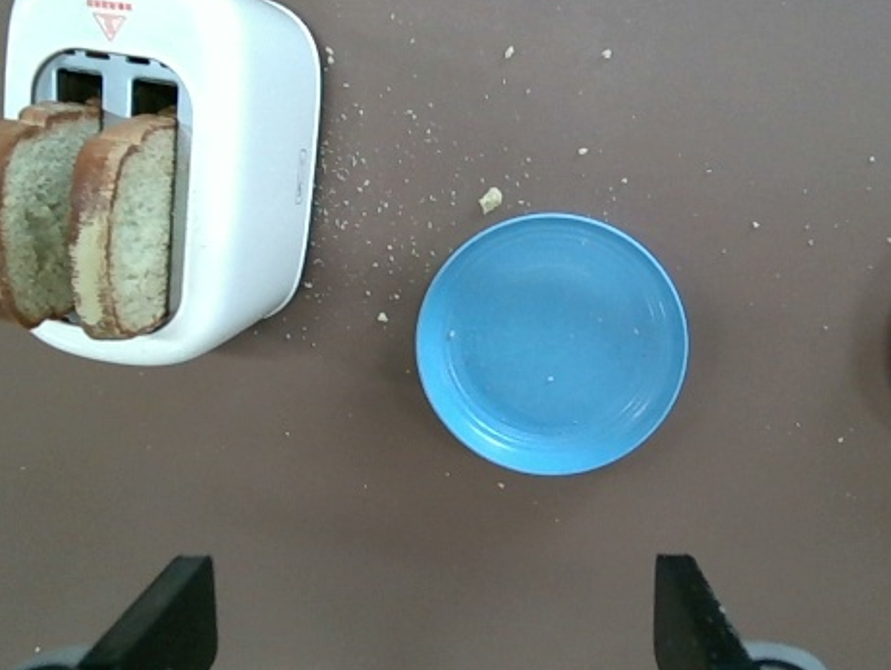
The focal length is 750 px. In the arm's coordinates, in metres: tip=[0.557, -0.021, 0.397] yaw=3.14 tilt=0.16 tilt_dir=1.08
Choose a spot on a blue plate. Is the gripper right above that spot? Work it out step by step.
Blue plate: at (552, 327)
Spot straight below the gripper: (509, 251)
Gap right in the picture ≈ 0.031 m
Gap up in the picture ≈ -0.059 m
Picture right, in the arm's axes = (cos(yaw), sin(yaw)) = (cos(3.14), sin(3.14)) = (-1.000, 0.002)
Picture up, in the arm's axes = (-sin(yaw), cos(yaw)) = (-0.002, -1.000)
Move = gap right × picture right + gap up × picture up = 0.031 × (-1.000, 0.002) + (-0.059) × (-0.002, -1.000) = (-0.031, 0.059) m
Target = tip + move = (0.557, -0.021) + (-0.031, 0.059) = (0.526, 0.038) m
Length of the move = √((-0.031)² + 0.059²) = 0.067 m
Lined up (within 0.02 m)? 0.067 ≥ 0.02, so no
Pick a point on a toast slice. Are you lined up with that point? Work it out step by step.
Toast slice: at (22, 163)
Spot straight below the gripper: (509, 251)
Gap right in the picture ≈ -0.216 m
Gap up in the picture ≈ 0.081 m
Picture right, in the arm's axes = (cos(yaw), sin(yaw)) = (cos(3.14), sin(3.14)) = (-1.000, 0.002)
Picture up, in the arm's axes = (-sin(yaw), cos(yaw)) = (-0.002, -1.000)
Move = gap right × picture right + gap up × picture up = -0.216 × (-1.000, 0.002) + 0.081 × (-0.002, -1.000) = (0.216, -0.081) m
Target = tip + move = (0.557, -0.021) + (0.216, -0.081) = (0.773, -0.102) m
Length of the move = √(0.216² + (-0.081)²) = 0.231 m
Lined up (within 0.02 m)? 0.231 ≥ 0.02, so no
